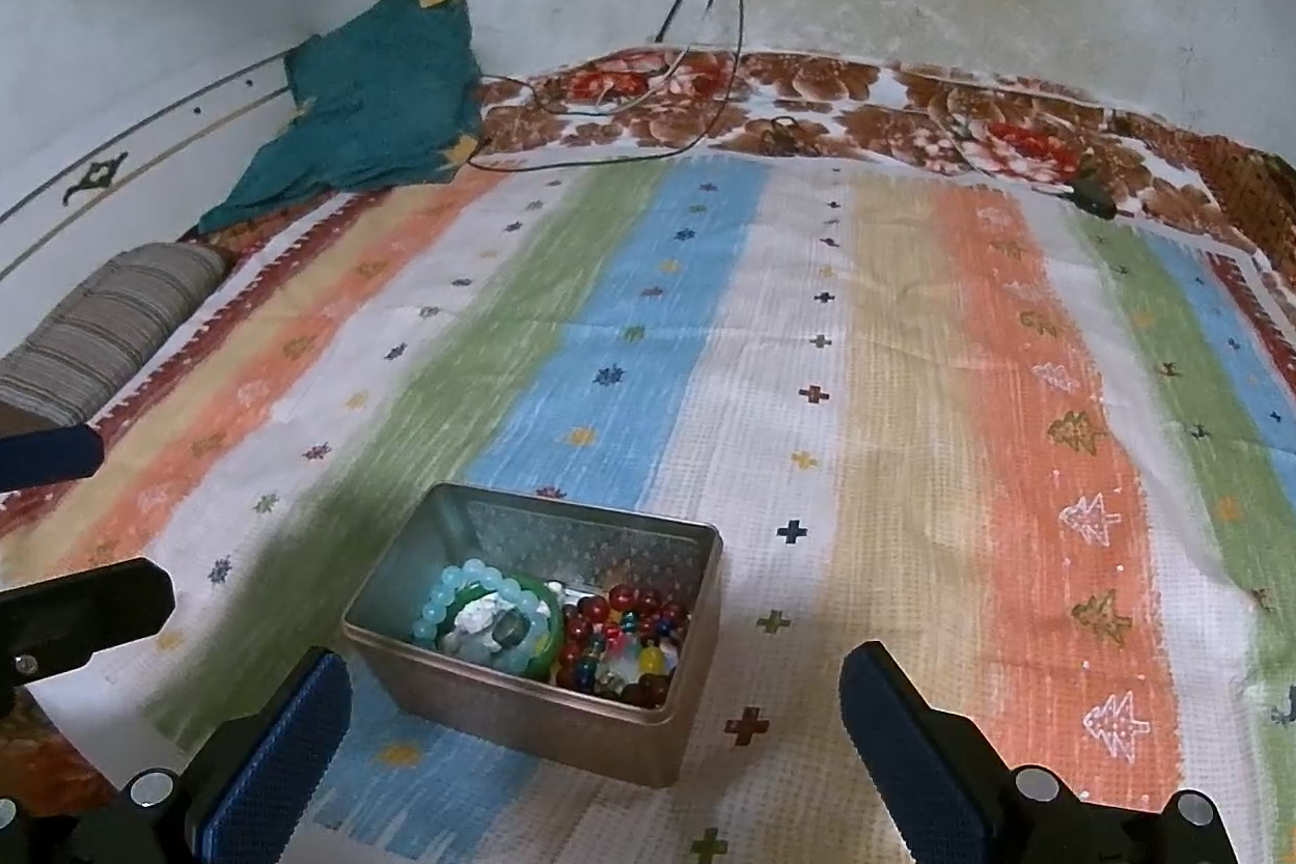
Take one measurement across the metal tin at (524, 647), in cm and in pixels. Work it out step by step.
True size ≈ 11.1 cm
Endpoints: (499, 743), (564, 501)
Size in the image = √((564 − 499)² + (743 − 501)²) = 251 px
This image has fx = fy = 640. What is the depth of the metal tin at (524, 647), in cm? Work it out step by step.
Distance from the camera = focal length × true size / size in the image = 640 × 11.1 / 251 = 28.3 cm
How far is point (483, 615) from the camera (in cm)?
31.9
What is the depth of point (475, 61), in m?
1.03
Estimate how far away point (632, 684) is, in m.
0.28
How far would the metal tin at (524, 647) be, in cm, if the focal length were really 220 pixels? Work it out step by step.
Distance from the camera = focal length × true size / size in the image = 220 × 11.1 / 251 = 9.7 cm
